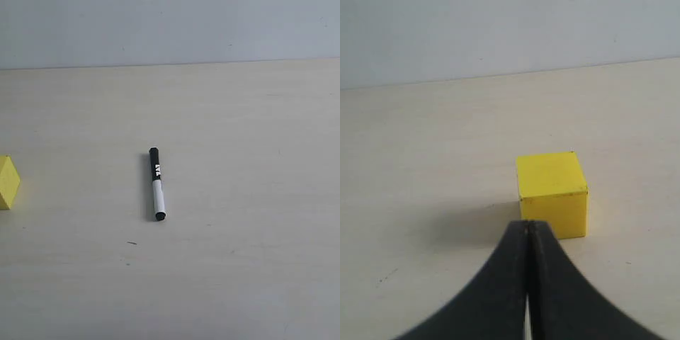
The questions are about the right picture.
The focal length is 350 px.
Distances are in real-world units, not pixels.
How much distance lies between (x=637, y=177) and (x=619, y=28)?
347mm

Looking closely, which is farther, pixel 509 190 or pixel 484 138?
pixel 484 138

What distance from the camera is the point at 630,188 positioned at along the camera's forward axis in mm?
380

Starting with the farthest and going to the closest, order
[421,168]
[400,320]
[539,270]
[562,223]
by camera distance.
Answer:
[421,168], [562,223], [400,320], [539,270]

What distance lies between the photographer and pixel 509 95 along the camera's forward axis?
0.59 metres

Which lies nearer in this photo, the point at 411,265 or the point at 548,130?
the point at 411,265

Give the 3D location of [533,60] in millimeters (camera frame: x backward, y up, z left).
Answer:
(-646, 206, -45)

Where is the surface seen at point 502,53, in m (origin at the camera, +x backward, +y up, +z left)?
(-0.634, 0.213, 0.014)

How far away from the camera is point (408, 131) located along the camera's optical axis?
52.4 cm

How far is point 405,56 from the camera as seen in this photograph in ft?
2.06

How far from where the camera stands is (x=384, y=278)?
32.3cm

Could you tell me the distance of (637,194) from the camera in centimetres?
37.2

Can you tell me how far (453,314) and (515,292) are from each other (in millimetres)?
15

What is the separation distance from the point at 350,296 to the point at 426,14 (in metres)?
0.46

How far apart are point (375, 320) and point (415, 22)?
0.48 meters

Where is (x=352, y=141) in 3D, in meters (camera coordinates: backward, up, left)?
(-0.519, 0.042, 0.227)

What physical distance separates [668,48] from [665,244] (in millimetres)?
468

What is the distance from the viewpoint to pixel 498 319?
65 mm

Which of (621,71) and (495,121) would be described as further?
(621,71)

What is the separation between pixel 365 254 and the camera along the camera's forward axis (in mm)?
348

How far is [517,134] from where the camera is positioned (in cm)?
49.0

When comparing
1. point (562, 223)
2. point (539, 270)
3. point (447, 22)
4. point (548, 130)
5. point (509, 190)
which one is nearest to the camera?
point (539, 270)

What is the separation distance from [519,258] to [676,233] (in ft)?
0.93
